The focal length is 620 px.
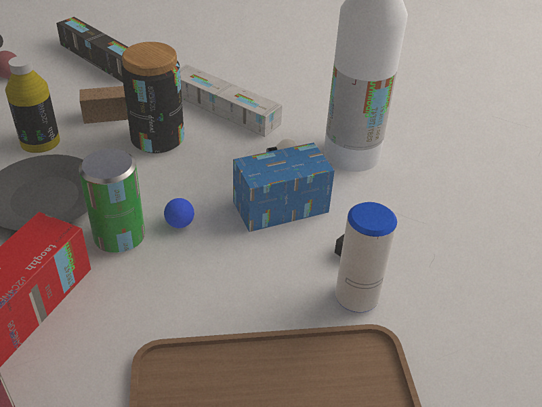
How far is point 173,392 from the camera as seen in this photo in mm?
645

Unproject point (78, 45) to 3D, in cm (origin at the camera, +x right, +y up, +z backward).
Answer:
(-35.4, 28.9, -114.4)

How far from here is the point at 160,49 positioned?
2.912 feet

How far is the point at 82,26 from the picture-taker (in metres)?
1.152

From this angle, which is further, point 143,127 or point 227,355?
point 143,127

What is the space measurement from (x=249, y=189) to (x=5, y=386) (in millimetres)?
379

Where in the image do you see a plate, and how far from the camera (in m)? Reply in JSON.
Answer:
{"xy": [41, 190], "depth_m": 0.871}

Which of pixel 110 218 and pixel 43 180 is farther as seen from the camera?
pixel 43 180

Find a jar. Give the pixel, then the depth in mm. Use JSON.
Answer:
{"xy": [153, 96], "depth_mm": 878}

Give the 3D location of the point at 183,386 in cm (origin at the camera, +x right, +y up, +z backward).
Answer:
(-9.1, -19.1, -65.1)

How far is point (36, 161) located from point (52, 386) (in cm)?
37.3

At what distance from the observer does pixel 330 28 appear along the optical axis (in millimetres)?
1286

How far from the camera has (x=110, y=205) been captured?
2.409 feet

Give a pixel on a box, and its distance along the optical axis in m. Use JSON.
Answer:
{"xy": [230, 101], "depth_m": 0.997}

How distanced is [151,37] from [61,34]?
0.169m

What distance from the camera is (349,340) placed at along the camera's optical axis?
702 mm

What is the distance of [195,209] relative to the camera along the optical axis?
2.821ft

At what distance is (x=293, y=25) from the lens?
1.292m

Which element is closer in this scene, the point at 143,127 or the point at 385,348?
the point at 385,348

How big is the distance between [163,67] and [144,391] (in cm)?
43.8
